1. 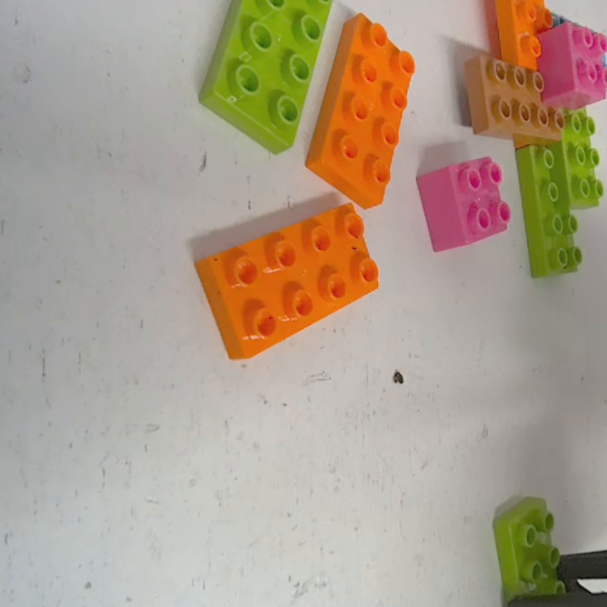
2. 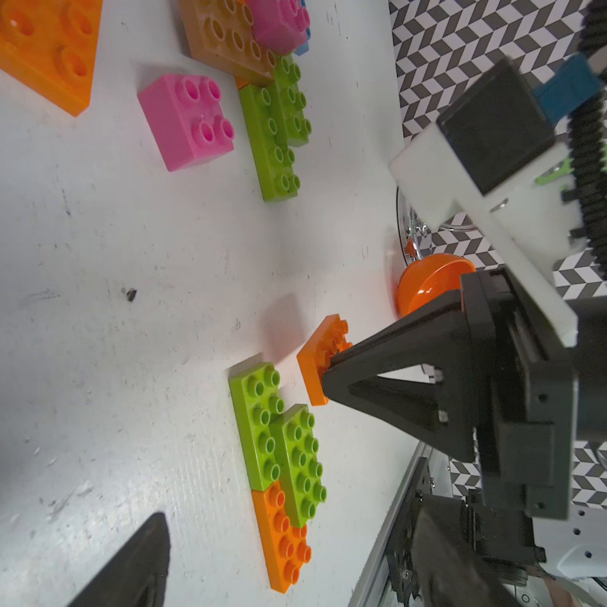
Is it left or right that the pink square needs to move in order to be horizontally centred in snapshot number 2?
right

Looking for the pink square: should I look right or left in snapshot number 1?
right

